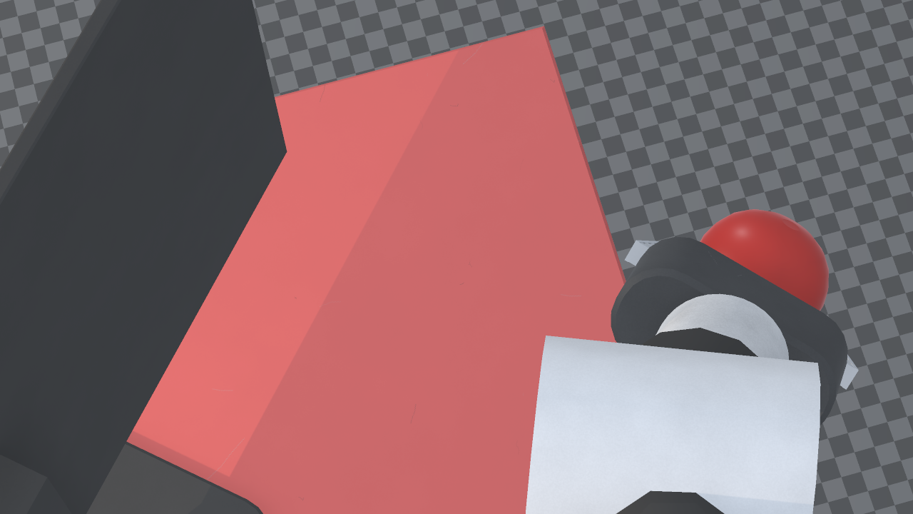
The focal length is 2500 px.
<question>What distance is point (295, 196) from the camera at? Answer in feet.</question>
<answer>Around 4.9 feet.</answer>
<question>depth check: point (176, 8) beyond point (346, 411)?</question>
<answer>no</answer>
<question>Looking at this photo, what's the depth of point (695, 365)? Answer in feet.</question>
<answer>Roughly 3.3 feet from the viewpoint.</answer>
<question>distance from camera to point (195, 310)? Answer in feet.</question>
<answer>4.5 feet from the camera.</answer>
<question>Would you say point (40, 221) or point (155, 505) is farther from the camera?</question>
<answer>Point (155, 505) is deeper.</answer>
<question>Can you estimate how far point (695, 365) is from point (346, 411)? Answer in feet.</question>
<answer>1.6 feet or so.</answer>
